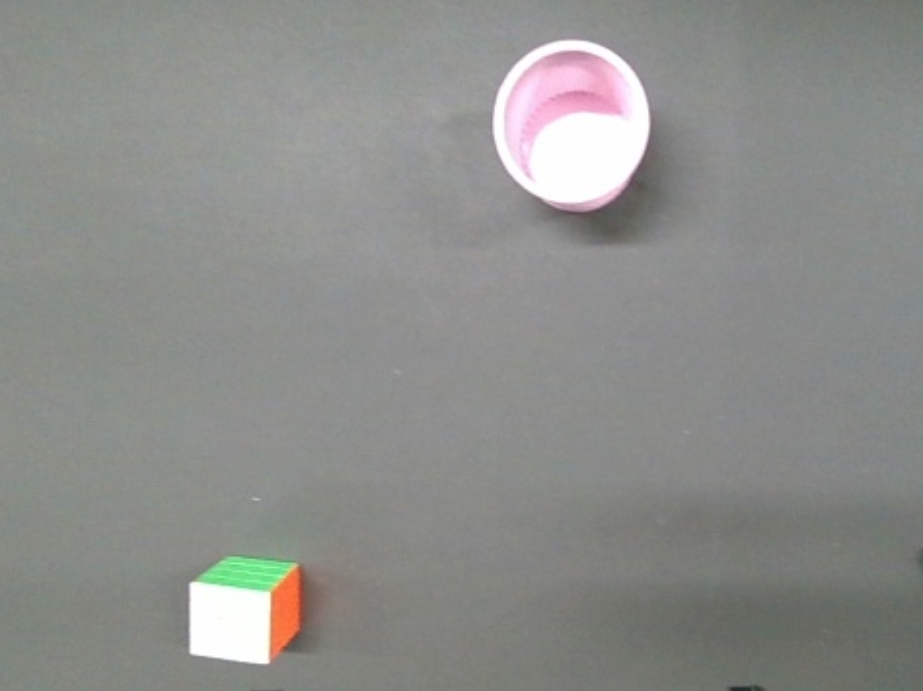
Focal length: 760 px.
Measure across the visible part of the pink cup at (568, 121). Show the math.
Real size: about 9.5 cm
Endpoints: (500, 84), (641, 162)
Apparent size = sqrt((641 - 500)^2 + (162 - 84)^2) = 161 px
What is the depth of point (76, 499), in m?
0.605
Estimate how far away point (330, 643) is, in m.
0.617
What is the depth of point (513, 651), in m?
0.609
